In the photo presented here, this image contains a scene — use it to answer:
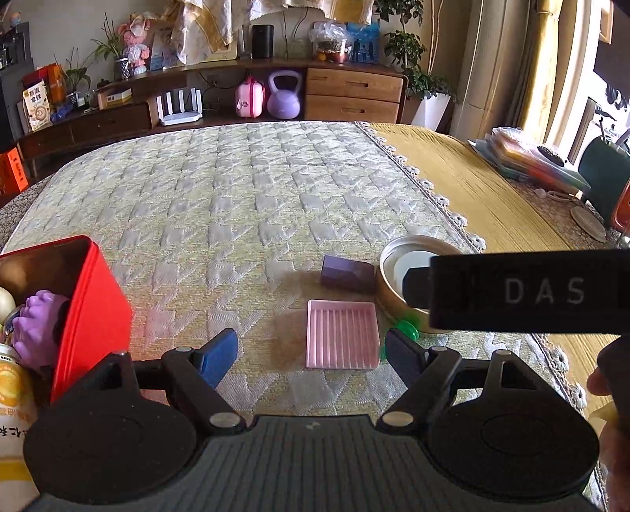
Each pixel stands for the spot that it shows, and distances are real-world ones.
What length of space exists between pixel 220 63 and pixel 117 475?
1.72 m

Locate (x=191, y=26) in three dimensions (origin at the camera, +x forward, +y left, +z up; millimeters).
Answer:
(1107, 649, 1273)

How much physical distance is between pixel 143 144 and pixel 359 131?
337 millimetres

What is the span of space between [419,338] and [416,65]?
170.1 centimetres

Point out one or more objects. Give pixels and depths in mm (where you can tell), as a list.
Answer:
- purple toy [37, 327]
- red tin box [93, 303]: 121 mm
- pink ribbed tray [341, 334]: 172 mm
- purple block [347, 272]: 196 mm
- can [12, 398]

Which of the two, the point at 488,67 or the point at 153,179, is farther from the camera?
the point at 488,67

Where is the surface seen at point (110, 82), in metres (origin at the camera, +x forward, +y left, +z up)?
(1.218, 1.219, 1.091)

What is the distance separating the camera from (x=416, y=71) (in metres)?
1.29

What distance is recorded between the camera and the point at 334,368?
160 mm

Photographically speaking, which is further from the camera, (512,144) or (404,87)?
(404,87)

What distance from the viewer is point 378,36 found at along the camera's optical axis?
1318 millimetres

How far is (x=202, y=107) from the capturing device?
1.51 metres

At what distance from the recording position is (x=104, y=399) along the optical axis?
0.06 metres

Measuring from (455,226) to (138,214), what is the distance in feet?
1.04

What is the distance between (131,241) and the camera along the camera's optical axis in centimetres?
22.7

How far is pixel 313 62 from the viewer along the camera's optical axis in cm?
126.8

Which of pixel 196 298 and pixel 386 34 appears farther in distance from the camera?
pixel 386 34

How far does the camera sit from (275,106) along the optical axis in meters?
1.36
